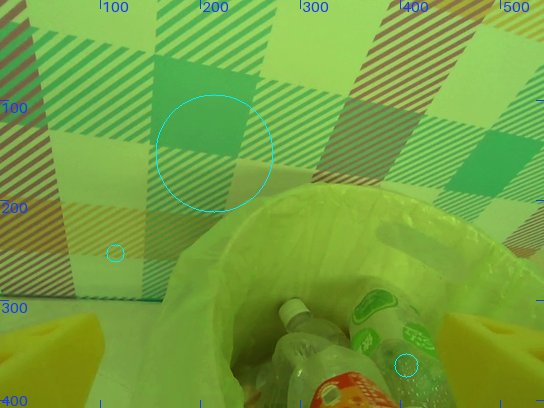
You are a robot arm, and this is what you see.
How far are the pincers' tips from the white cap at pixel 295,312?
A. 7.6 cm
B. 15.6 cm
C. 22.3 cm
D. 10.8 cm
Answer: C.
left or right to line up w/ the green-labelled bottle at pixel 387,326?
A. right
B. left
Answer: A.
